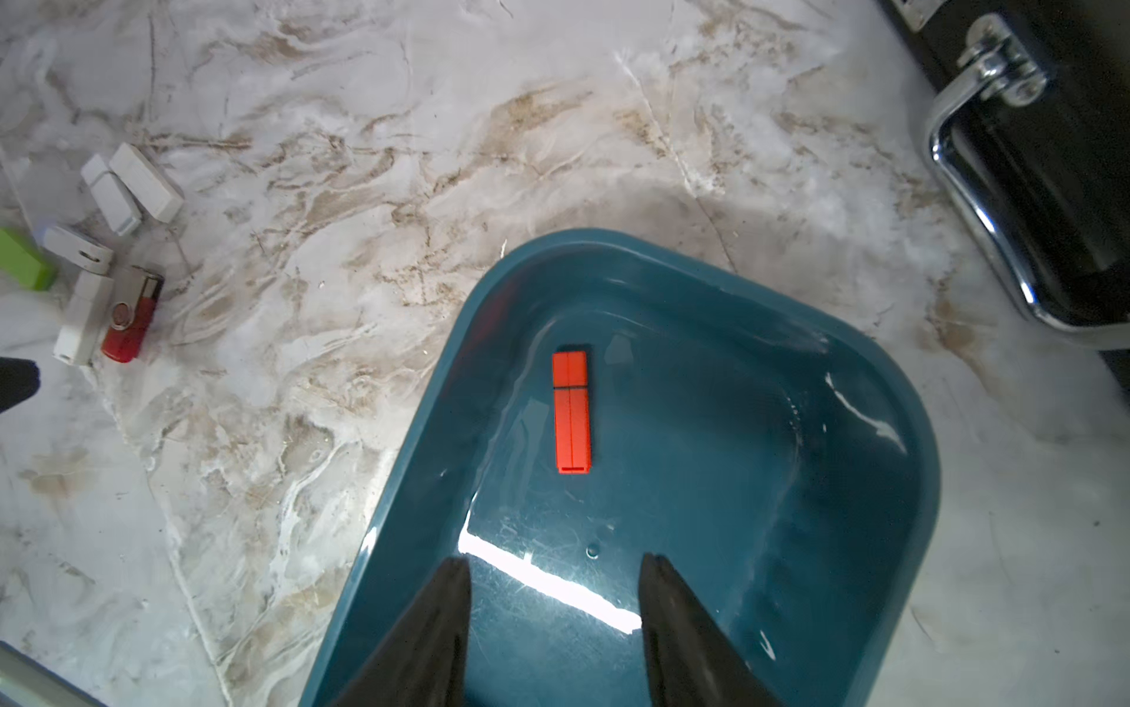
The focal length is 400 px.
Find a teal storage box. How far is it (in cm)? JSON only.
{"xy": [764, 490], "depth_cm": 18.1}
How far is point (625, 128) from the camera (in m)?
0.207
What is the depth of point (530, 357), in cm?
20.2
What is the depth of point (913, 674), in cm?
17.1
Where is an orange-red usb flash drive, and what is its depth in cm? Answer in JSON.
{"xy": [572, 411], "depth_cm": 19.1}
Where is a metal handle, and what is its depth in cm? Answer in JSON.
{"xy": [979, 202], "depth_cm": 17.1}
